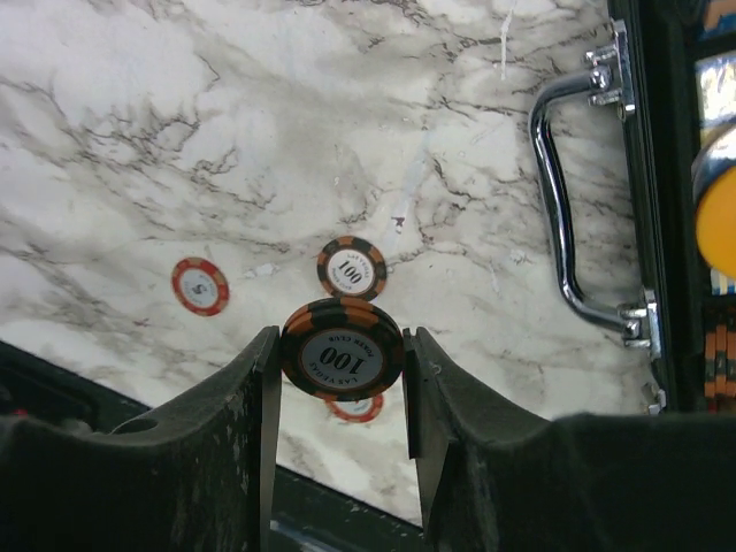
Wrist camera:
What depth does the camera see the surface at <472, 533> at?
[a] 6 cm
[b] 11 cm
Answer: [a] 6 cm
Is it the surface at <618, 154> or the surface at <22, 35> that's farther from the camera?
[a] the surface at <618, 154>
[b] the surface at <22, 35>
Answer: [b] the surface at <22, 35>
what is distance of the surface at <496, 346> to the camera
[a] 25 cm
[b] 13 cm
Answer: [a] 25 cm
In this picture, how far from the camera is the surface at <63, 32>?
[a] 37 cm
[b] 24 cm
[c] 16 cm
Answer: [b] 24 cm
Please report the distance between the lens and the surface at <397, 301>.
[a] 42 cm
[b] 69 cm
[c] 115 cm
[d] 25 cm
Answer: [d] 25 cm
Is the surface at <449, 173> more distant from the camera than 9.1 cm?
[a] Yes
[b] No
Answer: [a] Yes
